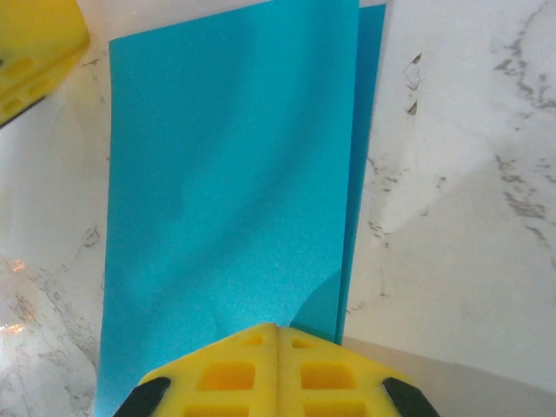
If I'm looking through this camera, how far away is the surface at (450, 123)?
a. 3.6 inches
b. 5.1 inches
c. 7.4 inches
d. 2.5 inches
d
Relative to the camera, is the surface at (35, 367) nearer than the surface at (399, 22)?
a. No
b. Yes
a
Camera-to-surface at (385, 242) range?
a. 2.7 inches
b. 0.8 inches
c. 1.5 inches
a
From where this photo was taken, how far away is the surface at (407, 312)?
a. 4.0 inches
b. 2.7 inches
b
please estimate depth for the surface at (155, 311)
a. 2.2 inches
b. 8.9 inches
c. 1.1 inches
d. 4.4 inches
d
is the camera less than 1 inch away from the surface at (241, 104)
a. Yes
b. No
b
how far is the surface at (35, 367) from the surface at (450, 123) in real life
a. 11.4 inches
b. 7.8 inches
b
